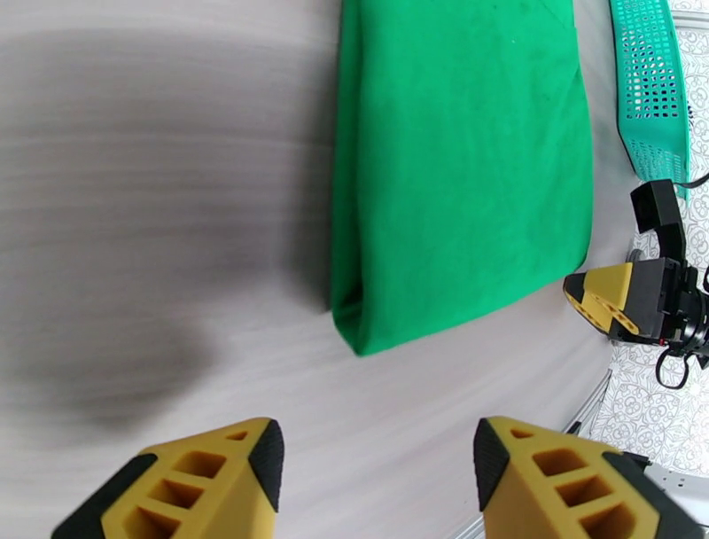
Where along the depth axis is pixel (265, 252), counting from the camera?
(1) 11 centimetres (2) 19 centimetres
1
Depth comparison between pixel (159, 68) and pixel (234, 227): which is farther?
(1) pixel (234, 227) (2) pixel (159, 68)
1
Camera-to-pixel (397, 339) range?
(1) 7 centimetres (2) 19 centimetres (3) 14 centimetres (4) 9 centimetres
3
